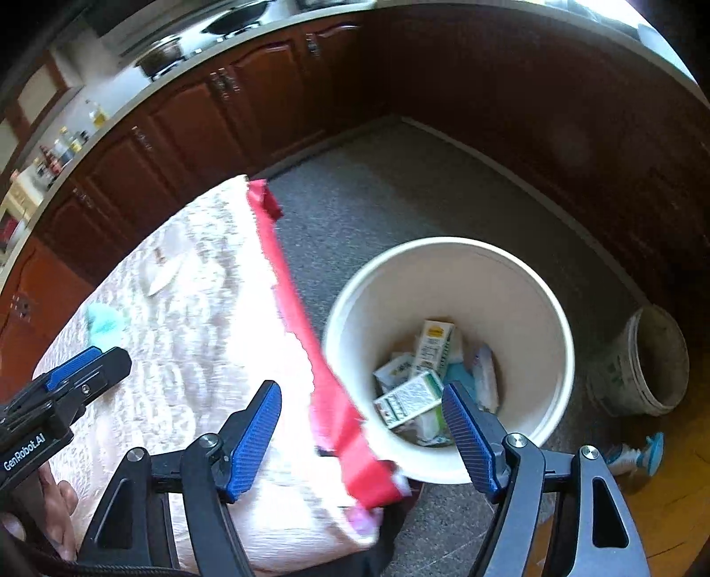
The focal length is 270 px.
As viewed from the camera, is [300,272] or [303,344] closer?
[303,344]

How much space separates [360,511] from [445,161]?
132.6 centimetres

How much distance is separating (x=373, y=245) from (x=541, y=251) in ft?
1.987

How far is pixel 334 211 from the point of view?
1055 millimetres

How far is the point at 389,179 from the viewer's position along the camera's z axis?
1.089 meters

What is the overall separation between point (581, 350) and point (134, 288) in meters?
1.040

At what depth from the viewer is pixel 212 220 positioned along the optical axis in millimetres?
296

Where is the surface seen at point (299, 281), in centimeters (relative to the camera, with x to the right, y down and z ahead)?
(-19.9, -11.5, 92.3)

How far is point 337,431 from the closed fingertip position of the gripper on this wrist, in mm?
45

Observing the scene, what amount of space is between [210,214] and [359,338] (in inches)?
10.25

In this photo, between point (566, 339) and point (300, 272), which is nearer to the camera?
point (566, 339)

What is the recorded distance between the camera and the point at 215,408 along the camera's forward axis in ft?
0.535

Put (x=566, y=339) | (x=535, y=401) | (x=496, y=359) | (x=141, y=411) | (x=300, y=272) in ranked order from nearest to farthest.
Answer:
(x=141, y=411) → (x=566, y=339) → (x=535, y=401) → (x=496, y=359) → (x=300, y=272)

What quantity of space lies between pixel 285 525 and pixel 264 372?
95 mm

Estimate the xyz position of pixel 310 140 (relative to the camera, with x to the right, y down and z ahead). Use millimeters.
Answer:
(-243, -914, 1208)

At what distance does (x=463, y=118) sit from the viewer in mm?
920

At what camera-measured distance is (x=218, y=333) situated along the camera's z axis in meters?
0.207

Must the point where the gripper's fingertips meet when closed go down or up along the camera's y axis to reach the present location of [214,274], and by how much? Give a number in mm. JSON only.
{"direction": "up", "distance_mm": 79}

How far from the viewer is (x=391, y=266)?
0.326 m

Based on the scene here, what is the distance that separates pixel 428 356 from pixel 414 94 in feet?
4.411

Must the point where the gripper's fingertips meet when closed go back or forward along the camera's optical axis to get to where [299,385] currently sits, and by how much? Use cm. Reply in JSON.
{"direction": "forward", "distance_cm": 3.7}

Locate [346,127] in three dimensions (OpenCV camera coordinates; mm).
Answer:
(-57, -1025, 1242)

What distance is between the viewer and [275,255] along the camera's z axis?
0.290 m

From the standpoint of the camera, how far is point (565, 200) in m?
0.734

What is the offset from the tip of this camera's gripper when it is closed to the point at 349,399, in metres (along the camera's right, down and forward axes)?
(-0.008, 0.031, 0.084)

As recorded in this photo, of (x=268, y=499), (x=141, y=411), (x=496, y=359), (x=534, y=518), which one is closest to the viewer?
(x=534, y=518)

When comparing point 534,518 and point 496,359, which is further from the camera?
point 496,359
